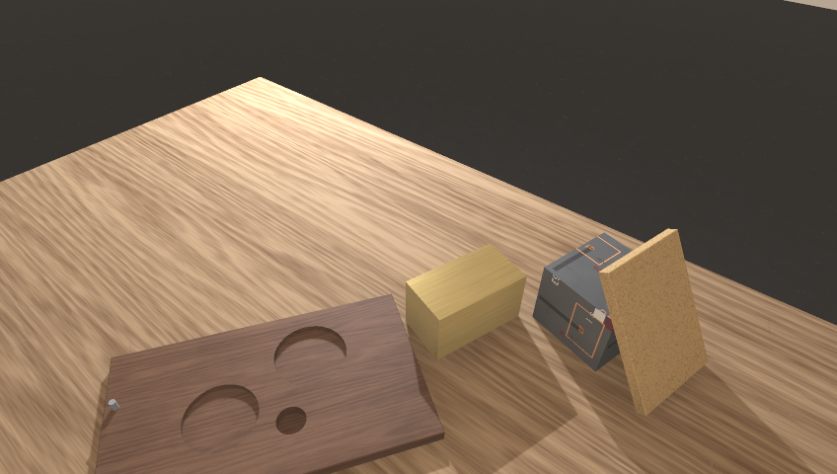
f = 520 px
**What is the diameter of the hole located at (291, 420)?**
roughly 20 mm

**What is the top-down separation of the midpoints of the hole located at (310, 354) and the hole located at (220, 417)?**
roughly 74 mm

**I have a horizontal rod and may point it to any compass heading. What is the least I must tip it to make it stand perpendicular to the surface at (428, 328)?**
roughly 0°

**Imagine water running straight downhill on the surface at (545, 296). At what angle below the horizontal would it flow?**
roughly 90°

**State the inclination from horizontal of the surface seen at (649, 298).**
roughly 56°

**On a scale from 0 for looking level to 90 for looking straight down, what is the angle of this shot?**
roughly 41°

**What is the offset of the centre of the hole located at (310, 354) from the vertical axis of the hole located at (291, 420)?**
roughly 54 mm

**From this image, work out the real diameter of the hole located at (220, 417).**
roughly 51 mm

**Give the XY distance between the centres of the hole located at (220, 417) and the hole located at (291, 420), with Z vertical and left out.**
roughly 48 mm

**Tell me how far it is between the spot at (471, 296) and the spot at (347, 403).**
roughly 116 mm

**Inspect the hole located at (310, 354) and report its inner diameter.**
roughly 54 mm

